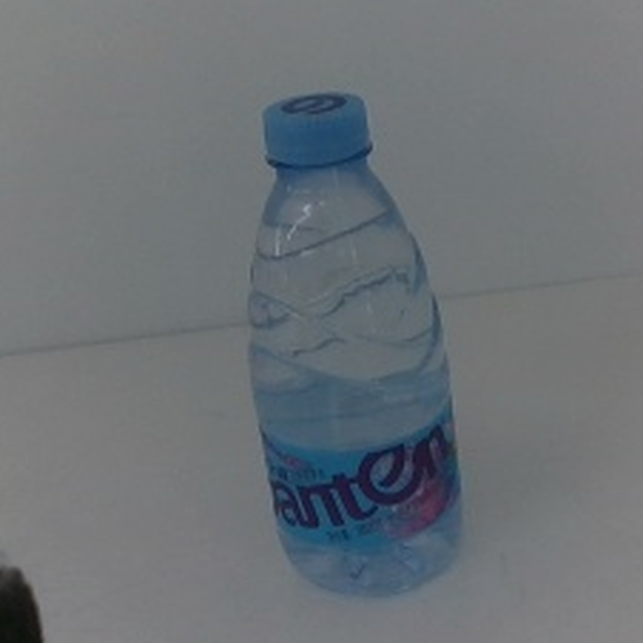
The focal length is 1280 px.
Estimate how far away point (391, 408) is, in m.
0.40
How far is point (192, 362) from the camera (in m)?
0.62
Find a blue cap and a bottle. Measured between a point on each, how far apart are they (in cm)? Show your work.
Blue cap: at (314, 120), depth ≈ 37.5 cm
Bottle: at (345, 354), depth ≈ 39.5 cm
Gap in the image plane ≈ 6.9 cm
Depth gap = 39.5 - 37.5 = 2.0 cm
Distance = sqrt(gap in the image plane^2 + depth gap^2) = sqrt(6.9^2 + 2.0^2) = 7.2 cm
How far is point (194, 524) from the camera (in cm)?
48.9
